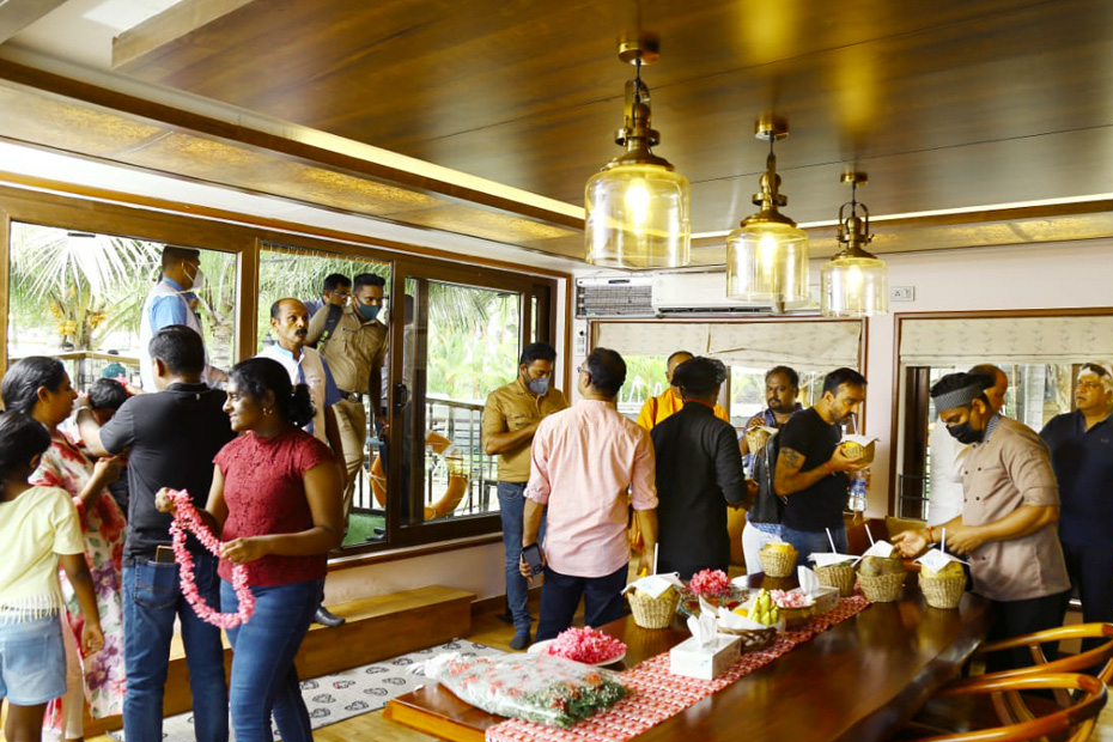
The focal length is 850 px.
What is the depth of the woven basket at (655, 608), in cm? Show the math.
Opposite edges: (627, 601), (678, 601)
True span ≈ 15.2 cm
Apparent span = 678 - 627 = 51 px
Depth = focal length * true span / apparent span = 850 * 15.2 / 51 = 253.3 cm
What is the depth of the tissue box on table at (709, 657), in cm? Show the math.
Opposite edges: (669, 657), (739, 656)
True span ≈ 17.7 cm
Apparent span = sqrt((739 - 669)^2 + (657 - 656)^2) = 70 px
Depth = focal length * true span / apparent span = 850 * 17.7 / 70 = 214.9 cm
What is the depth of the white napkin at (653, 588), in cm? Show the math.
Opposite edges: (624, 592), (680, 582)
True span ≈ 17.0 cm
Apparent span = sqrt((680 - 624)^2 + (592 - 582)^2) = 57 px
Depth = focal length * true span / apparent span = 850 * 17.0 / 57 = 253.5 cm
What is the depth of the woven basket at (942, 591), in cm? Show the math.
Opposite edges: (918, 582), (966, 582)
True span ≈ 16.5 cm
Apparent span = 966 - 918 = 48 px
Depth = focal length * true span / apparent span = 850 * 16.5 / 48 = 292.2 cm
